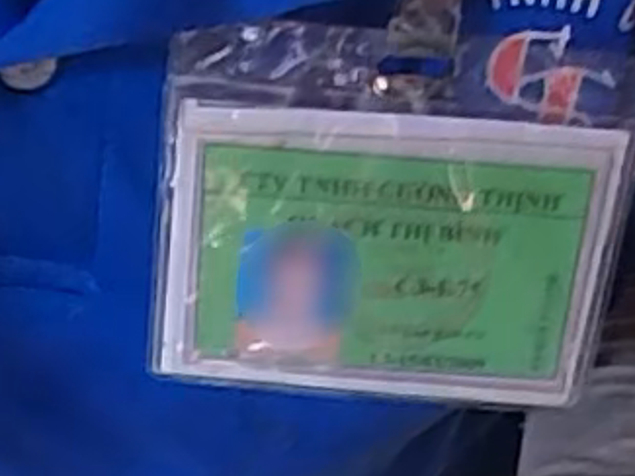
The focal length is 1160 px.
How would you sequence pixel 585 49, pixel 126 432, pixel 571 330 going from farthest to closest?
1. pixel 126 432
2. pixel 571 330
3. pixel 585 49

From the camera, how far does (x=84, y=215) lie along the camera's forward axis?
253 millimetres

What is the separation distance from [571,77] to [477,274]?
0.047 metres

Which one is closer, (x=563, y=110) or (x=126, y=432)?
(x=563, y=110)

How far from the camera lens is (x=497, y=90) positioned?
246 millimetres

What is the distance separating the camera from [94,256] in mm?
257

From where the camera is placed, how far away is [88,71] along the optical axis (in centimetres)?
24.0

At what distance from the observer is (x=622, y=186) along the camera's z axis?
9.96 inches

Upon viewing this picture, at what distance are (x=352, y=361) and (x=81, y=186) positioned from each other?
0.234 feet

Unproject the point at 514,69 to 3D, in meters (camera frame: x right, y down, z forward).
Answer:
(0.041, -0.035, 0.244)

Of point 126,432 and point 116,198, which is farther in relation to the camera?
point 126,432

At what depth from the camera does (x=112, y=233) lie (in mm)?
254

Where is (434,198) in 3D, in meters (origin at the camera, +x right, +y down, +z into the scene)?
(0.025, -0.009, 0.250)

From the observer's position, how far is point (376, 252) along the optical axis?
0.254 m

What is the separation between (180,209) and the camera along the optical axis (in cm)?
25.1

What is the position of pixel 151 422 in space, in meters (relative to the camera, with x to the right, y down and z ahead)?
(-0.041, 0.046, 0.286)

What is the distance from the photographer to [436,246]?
10.01 inches

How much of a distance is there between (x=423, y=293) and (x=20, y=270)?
90 millimetres

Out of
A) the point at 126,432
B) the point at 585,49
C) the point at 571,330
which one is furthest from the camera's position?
the point at 126,432

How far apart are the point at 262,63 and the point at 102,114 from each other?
3.5 cm

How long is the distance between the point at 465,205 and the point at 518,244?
0.015 meters

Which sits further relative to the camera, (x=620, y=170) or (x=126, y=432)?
(x=126, y=432)

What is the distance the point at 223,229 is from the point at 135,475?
3.68 inches
